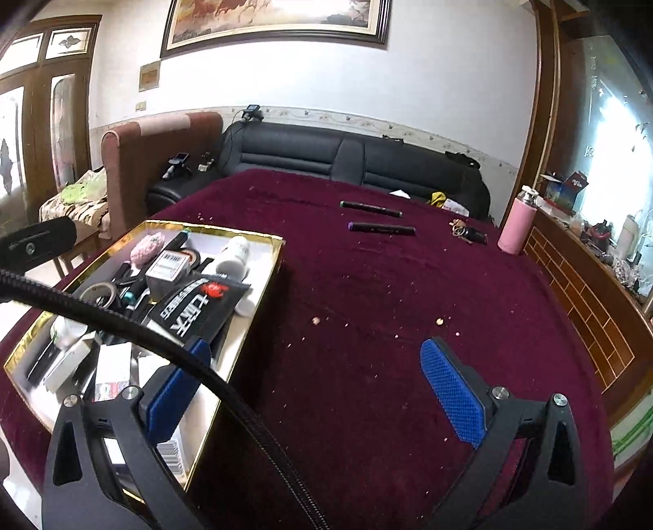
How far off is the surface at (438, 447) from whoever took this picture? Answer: about 157 mm
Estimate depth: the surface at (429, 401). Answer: about 197 mm
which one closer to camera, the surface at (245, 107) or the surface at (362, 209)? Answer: the surface at (362, 209)
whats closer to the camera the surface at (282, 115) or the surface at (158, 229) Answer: the surface at (158, 229)
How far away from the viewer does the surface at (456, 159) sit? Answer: about 1352 mm
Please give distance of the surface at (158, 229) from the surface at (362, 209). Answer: about 420 mm
